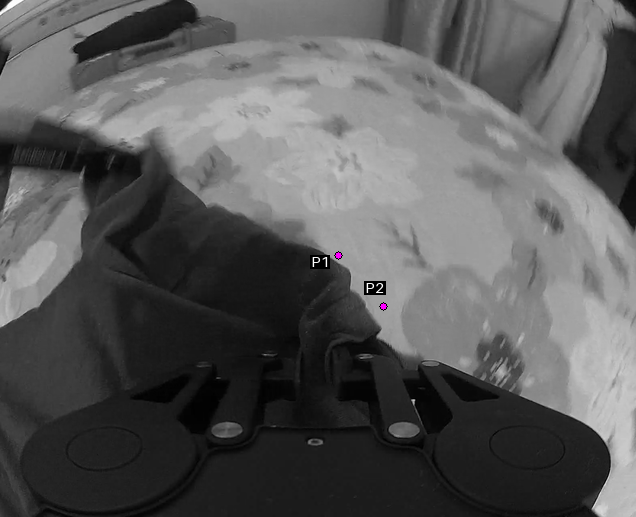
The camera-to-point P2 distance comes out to 18.7 cm.
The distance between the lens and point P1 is 21.0 cm.
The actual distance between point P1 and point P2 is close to 4.8 cm.
